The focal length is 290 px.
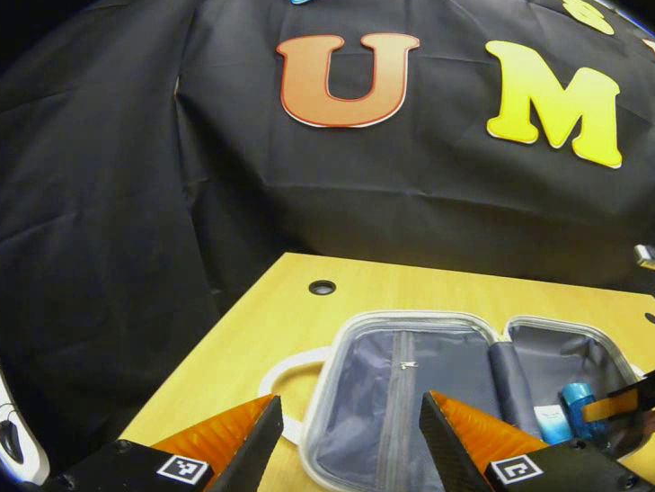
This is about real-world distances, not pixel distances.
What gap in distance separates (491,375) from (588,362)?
22.4cm

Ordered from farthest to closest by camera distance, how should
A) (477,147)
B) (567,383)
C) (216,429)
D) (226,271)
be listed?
(226,271), (477,147), (567,383), (216,429)

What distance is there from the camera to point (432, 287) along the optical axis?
0.543 meters

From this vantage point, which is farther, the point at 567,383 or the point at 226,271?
the point at 226,271

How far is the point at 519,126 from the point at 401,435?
25.02 inches

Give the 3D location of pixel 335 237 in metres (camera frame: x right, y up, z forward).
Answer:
(0.018, 0.021, 0.656)

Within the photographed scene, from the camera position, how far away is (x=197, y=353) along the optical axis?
0.365 m

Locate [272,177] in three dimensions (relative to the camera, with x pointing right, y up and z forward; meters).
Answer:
(-0.128, 0.180, 0.641)

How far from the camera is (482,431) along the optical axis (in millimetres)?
80

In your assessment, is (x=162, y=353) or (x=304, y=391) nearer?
(x=304, y=391)

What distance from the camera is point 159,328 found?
66.1cm

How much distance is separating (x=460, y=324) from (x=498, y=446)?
0.300 meters

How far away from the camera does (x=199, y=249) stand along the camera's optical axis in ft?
2.416

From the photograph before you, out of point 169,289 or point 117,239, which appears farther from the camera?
point 169,289

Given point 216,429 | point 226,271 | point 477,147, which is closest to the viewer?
point 216,429

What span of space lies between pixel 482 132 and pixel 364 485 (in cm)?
65.6

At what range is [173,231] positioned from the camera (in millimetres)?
657

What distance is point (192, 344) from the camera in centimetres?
73.8

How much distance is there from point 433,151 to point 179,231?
62.8cm

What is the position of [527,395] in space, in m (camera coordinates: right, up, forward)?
(0.201, -0.166, 0.200)

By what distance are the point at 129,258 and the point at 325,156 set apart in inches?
20.93

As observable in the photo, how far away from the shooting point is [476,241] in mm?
567

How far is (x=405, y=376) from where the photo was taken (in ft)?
0.916
